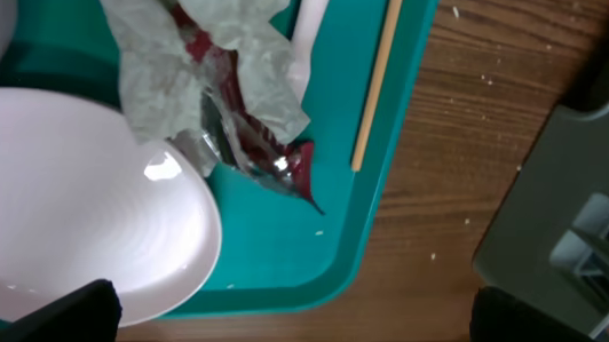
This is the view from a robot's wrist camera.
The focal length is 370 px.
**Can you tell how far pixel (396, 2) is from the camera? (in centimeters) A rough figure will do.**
19 cm

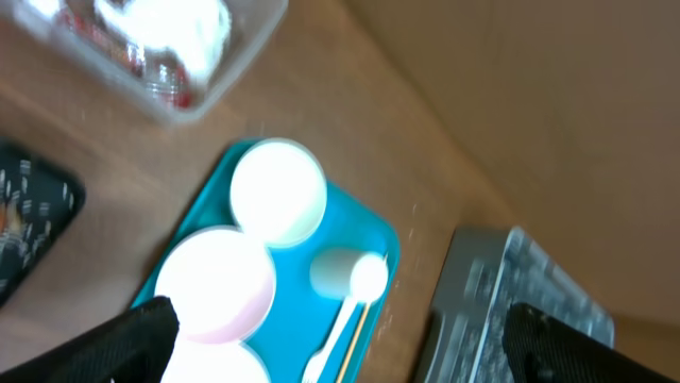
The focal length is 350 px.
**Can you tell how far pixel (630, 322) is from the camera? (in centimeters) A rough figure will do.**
89 cm

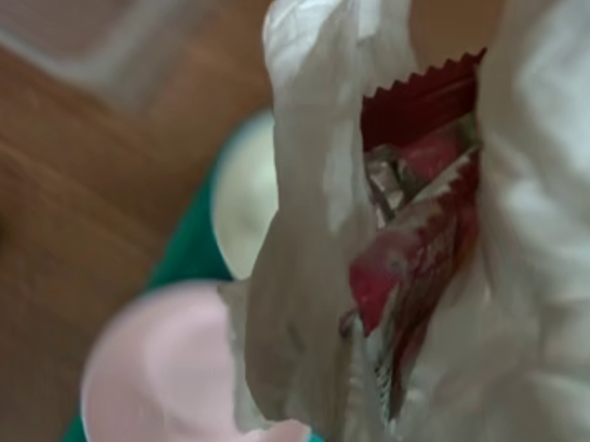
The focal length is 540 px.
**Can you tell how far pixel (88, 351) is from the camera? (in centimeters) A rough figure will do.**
34 cm

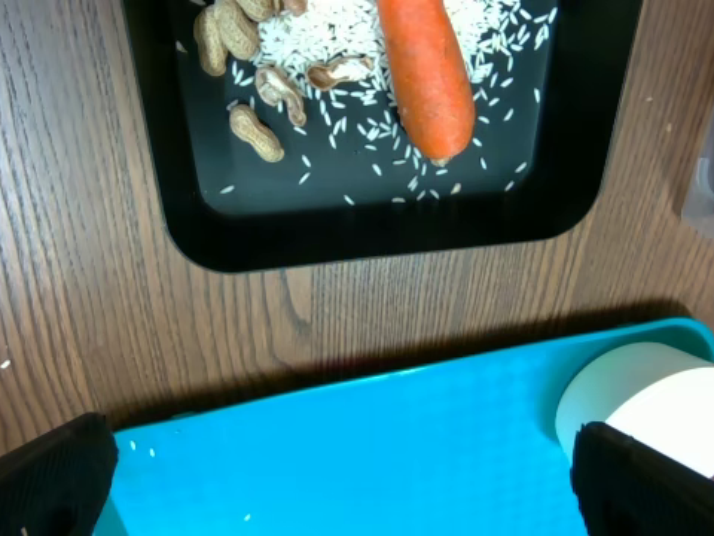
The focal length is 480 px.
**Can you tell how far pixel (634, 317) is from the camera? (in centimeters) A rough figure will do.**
31 cm

